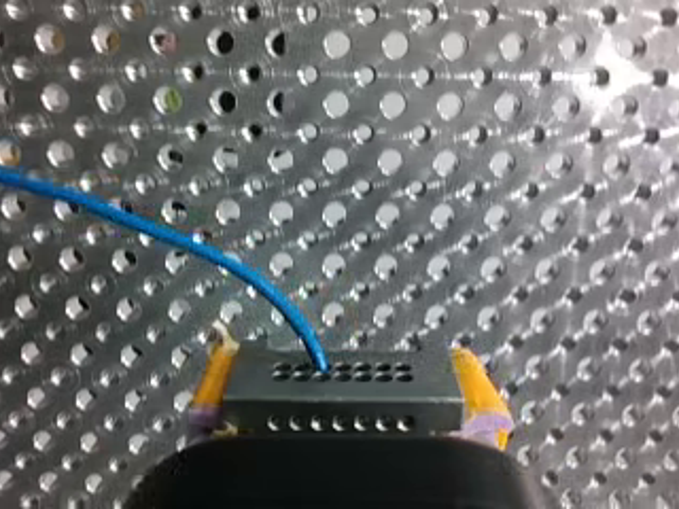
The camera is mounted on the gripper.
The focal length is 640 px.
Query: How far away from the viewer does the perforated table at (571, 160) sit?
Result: Approx. 23.0 cm.
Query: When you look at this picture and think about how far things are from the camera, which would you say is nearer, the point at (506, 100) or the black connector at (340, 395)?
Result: The black connector at (340, 395).
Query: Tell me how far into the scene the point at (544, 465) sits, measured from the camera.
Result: Approx. 26.1 cm.
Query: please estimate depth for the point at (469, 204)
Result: Approx. 23.5 cm.
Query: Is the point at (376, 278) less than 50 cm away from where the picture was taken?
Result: Yes.
